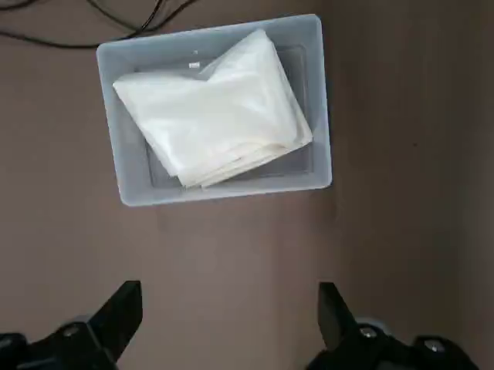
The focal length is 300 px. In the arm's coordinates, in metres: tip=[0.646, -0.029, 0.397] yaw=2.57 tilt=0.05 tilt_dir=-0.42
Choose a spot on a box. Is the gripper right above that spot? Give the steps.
Box: at (304, 169)
Where the gripper would land: (257, 188)
Offset right in the picture ≈ 0.084 m
Offset up in the picture ≈ 0.034 m
Picture right, in the arm's axes = (cos(yaw), sin(yaw)) = (cos(2.57), sin(2.57)) = (-0.841, 0.541)
Picture up, in the arm's axes = (-sin(yaw), cos(yaw)) = (-0.541, -0.841)
Move = offset right × picture right + offset up × picture up = 0.084 × (-0.841, 0.541) + 0.034 × (-0.541, -0.841) = (-0.089, 0.017) m
New position = tip + move = (0.646, -0.029) + (-0.089, 0.017) = (0.557, -0.012) m
Length of the move = √((-0.089)² + 0.017²) = 0.091 m
Lined up (within 0.02 m)? 0.091 ≥ 0.02, so no
